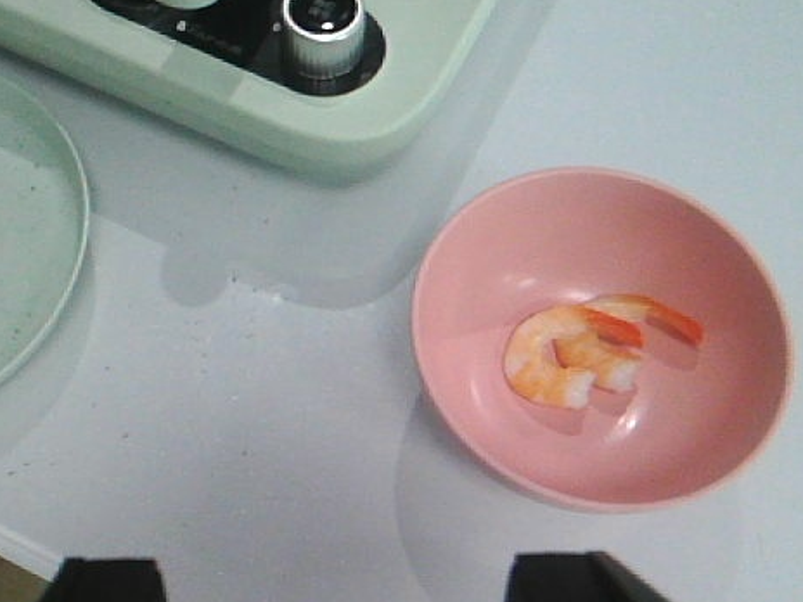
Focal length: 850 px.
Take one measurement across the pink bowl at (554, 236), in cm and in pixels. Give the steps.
True span: about 13.3 cm
Edges: (414, 339), (788, 339)
Span in pixels = 788 - 414 = 374 px
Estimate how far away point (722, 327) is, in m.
0.330
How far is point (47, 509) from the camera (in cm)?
33.3
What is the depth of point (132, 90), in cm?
36.0
